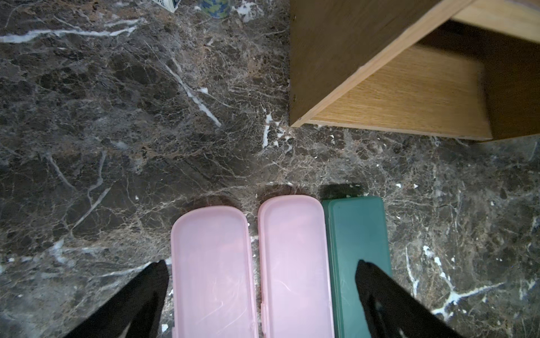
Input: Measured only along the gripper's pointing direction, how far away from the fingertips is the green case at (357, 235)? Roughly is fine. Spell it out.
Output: Nine centimetres.
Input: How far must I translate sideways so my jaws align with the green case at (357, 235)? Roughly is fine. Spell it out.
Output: Ten centimetres to the right.
